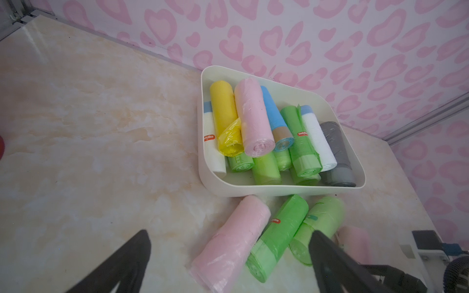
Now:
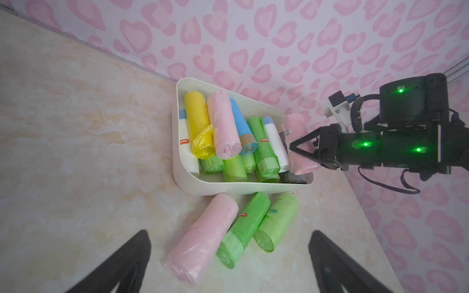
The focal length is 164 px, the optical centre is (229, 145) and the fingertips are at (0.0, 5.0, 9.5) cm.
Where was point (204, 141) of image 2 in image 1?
[231, 138]
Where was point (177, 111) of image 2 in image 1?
[201, 103]
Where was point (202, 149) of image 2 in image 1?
[229, 146]
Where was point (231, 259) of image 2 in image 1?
[262, 272]
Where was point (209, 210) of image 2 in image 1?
[236, 215]
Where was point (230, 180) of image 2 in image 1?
[261, 180]
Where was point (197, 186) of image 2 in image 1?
[223, 188]
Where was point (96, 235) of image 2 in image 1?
[123, 235]
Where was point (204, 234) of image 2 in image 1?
[231, 243]
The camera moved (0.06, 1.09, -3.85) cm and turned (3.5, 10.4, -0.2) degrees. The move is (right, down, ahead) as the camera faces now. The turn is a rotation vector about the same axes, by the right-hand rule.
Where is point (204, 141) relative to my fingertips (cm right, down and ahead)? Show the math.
Match in image 1: (231, 138)
Lens distortion: small
Without the rotation = (231, 138) rotated by (-3.5, -10.4, 0.2) degrees = (201, 148)
Parallax in y = 148 − 141 = 7 px, too small to triangulate
Depth by eye ≈ 29.8 cm
Right of the camera = (x − centre x) × depth ÷ focal length = (204 − 229) × 29.8 ÷ 164 = -4.5 cm
Down from the camera = (y − centre y) × depth ÷ focal length = (141 − 145) × 29.8 ÷ 164 = -0.7 cm
From the fingertips = (right, down, depth) − fingertips = (-4.5, -0.7, 29.8) − (0.0, 5.0, 9.5) = (-4.5, -5.7, 20.3) cm
Between the fingers? no
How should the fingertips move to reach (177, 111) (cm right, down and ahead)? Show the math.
Match in image 1: (201, 103)
Lens distortion: small
Without the rotation = (201, 103) rotated by (-3.5, -10.4, 0.2) degrees = (170, 112)
Parallax in x = 170 − 177 = -7 px, too small to triangulate
Depth by eye ≈ 31.7 cm
Right of the camera ≈ -10.1 cm
Down from the camera ≈ -6.3 cm
From the fingertips = (right, down, depth) − fingertips = (-10.1, -6.3, 31.7) − (0.0, 5.0, 9.5) = (-10.1, -11.3, 22.2) cm
Between the fingers? no
